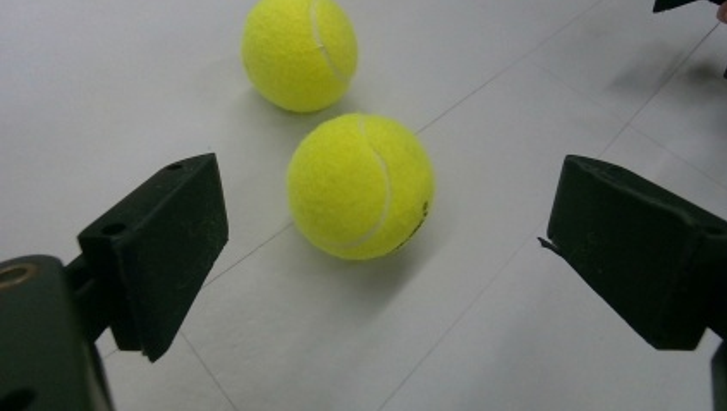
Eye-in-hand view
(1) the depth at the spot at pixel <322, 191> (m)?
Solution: 0.146 meters
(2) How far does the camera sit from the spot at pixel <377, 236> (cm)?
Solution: 15.1 centimeters
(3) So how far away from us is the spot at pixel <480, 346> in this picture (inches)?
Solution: 6.8 inches
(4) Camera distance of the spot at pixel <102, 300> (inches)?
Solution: 2.5 inches
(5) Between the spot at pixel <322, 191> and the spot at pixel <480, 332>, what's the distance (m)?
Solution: 0.102 meters
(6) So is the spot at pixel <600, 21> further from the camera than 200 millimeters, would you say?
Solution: Yes
